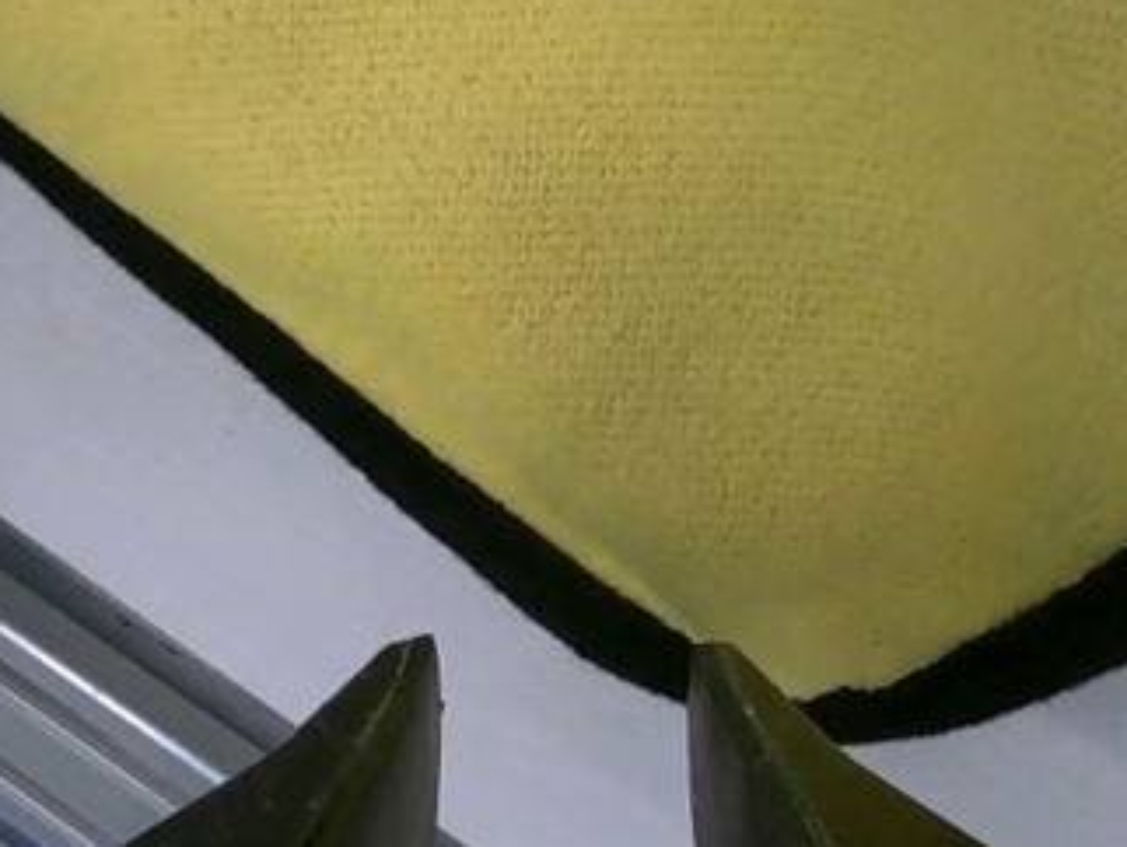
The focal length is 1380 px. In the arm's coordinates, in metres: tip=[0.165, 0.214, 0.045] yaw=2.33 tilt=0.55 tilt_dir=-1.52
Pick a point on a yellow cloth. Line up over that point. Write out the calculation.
Yellow cloth: at (852, 117)
Where the gripper would land: (663, 542)
Gap right in the image ≈ 0.018 m
Gap up in the image ≈ 0.054 m
Image right, in the arm's axes = (cos(yaw), sin(yaw)) = (cos(2.33), sin(2.33)) = (-0.688, 0.725)
Image up, in the arm's axes = (-sin(yaw), cos(yaw)) = (-0.725, -0.688)
Move = gap right × image right + gap up × image up = 0.018 × (-0.688, 0.725) + 0.054 × (-0.725, -0.688) = (-0.052, -0.024) m
Target = tip + move = (0.165, 0.214) + (-0.052, -0.024) = (0.113, 0.190) m
Length of the move = √((-0.052)² + (-0.024)²) = 0.057 m
Lined up to begin with (within 0.02 m)? 0.057 ≥ 0.02, so no
